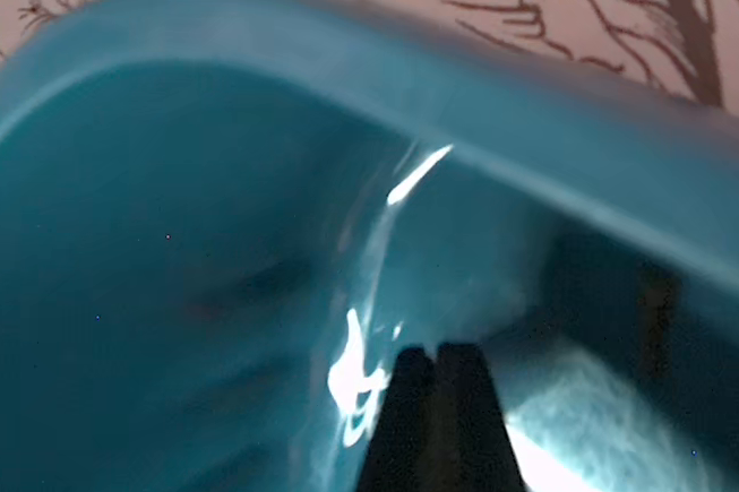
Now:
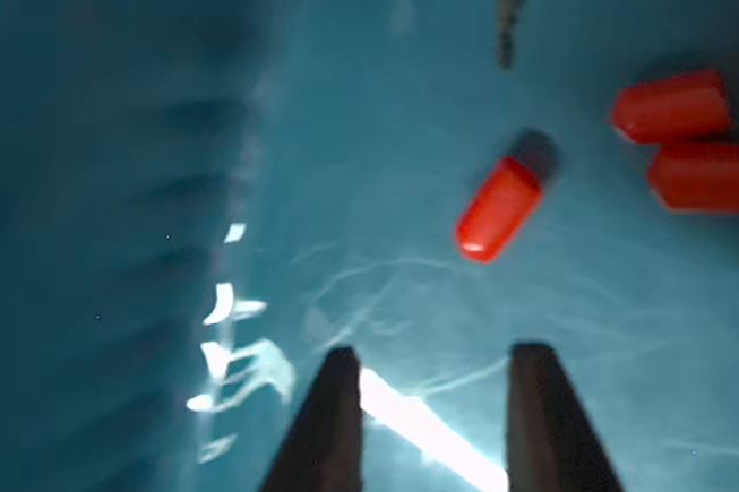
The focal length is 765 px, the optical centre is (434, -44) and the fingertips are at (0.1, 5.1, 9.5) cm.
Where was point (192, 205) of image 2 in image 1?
[247, 483]
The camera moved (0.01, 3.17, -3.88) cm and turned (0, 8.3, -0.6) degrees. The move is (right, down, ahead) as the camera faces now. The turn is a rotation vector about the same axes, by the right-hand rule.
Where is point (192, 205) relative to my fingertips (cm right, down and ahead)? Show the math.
Match in image 1: (247, 483)
Lens distortion: small
Corrected for the turn = (247, 483) rotated by (0, -8.3, 0.6) degrees = (118, 506)
Parallax in y = 506 - 205 = 301 px
Pixels from centre = 506 - (-44) = 550 px
Depth = (focal length * move down - pixels from centre * move ahead) / parallax = (765 * 3.17 - 550 * (-3.88)) / 301 = (2425.05 - (-2134)) / 301 = 4559.05 / 301 = 15.1 cm
Right of the camera: about -4.8 cm
Down from the camera: about 4.6 cm
Offset = (right, down, depth) - fingertips = (-4.8, 4.6, 15.1) - (0.1, 5.1, 9.5) = (-4.9, -0.5, 5.6) cm
Would closing now pinch that exact spot? no
